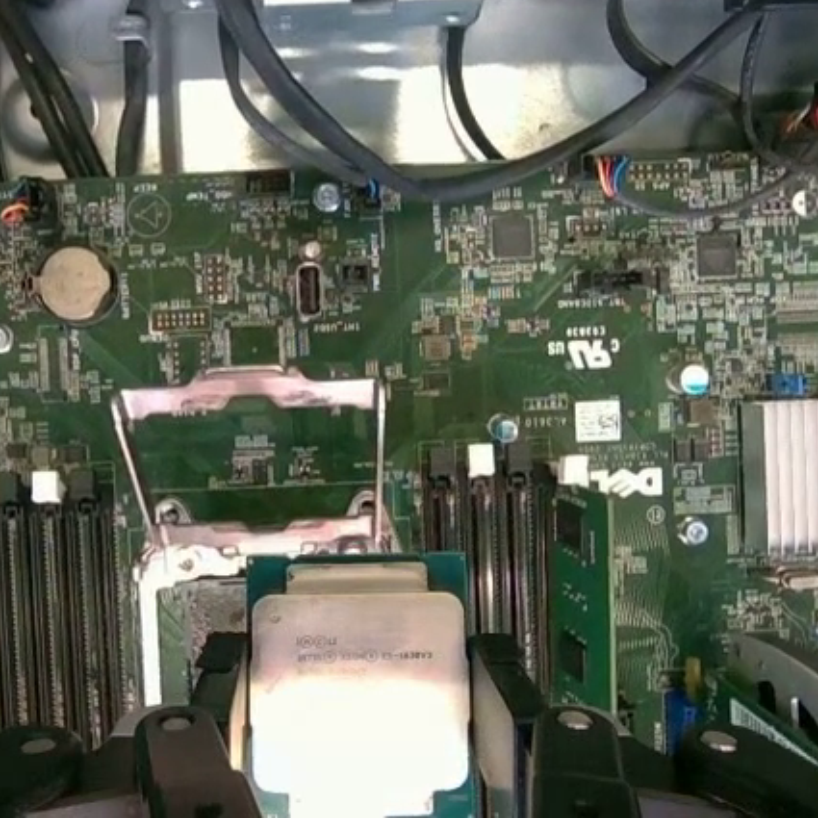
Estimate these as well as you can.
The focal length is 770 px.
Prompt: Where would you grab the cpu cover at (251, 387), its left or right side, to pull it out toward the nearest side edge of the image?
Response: left

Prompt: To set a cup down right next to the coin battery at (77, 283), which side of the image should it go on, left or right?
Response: left

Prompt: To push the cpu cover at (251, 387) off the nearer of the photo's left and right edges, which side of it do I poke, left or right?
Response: right

